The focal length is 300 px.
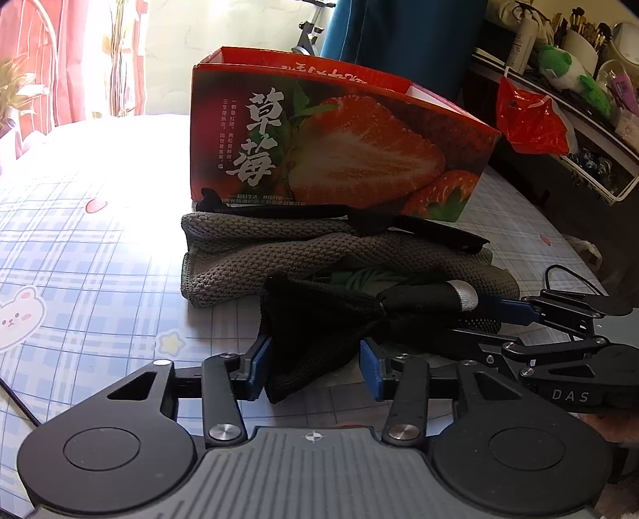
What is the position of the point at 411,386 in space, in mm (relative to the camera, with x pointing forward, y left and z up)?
(81, -27, -37)

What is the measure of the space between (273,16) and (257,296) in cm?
211.8

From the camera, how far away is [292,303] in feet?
0.497

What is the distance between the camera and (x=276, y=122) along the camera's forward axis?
0.227m

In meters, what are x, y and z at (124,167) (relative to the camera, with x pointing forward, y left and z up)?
(0.290, 0.227, 0.110)

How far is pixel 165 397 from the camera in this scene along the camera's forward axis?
0.071m

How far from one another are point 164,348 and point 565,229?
938 mm

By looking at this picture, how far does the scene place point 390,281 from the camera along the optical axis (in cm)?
21.0

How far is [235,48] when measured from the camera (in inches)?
13.38

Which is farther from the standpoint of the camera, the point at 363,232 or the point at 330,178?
the point at 330,178

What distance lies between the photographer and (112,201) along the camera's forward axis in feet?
0.792

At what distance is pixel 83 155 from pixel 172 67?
1.701m

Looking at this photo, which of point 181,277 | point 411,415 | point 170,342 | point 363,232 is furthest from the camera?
point 363,232

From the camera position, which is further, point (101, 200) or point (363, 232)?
point (101, 200)

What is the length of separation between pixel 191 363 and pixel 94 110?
72.9cm

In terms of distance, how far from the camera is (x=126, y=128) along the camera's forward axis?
0.382 metres

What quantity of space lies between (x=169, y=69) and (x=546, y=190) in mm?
2060

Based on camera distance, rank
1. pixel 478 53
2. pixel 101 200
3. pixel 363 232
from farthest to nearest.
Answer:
pixel 478 53 > pixel 101 200 > pixel 363 232

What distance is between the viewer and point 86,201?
0.234 meters

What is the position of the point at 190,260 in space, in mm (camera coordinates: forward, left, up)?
(191, 87, 0)

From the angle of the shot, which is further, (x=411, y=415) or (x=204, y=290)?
(x=204, y=290)

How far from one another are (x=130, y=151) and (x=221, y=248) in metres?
0.254

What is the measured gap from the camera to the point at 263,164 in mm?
253
